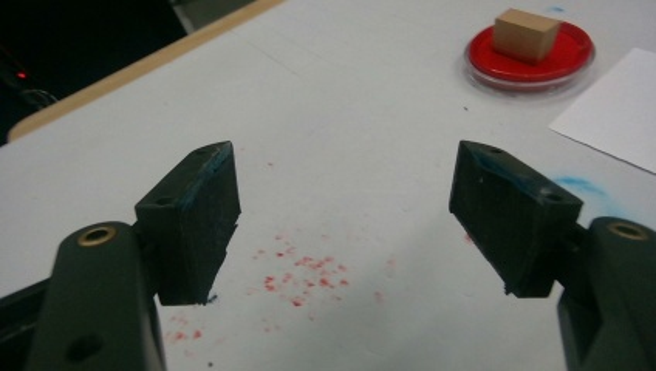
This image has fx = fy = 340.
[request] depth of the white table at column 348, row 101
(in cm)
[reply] 26.0 centimetres.
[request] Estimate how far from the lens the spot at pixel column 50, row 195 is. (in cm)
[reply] 26.5 centimetres.
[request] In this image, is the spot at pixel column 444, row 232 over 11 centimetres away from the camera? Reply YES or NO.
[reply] YES.
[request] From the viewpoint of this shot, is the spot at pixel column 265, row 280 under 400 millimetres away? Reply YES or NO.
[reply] YES.
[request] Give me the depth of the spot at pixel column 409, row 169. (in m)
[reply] 0.206 metres.
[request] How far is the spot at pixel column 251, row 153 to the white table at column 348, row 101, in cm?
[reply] 8.5 centimetres.
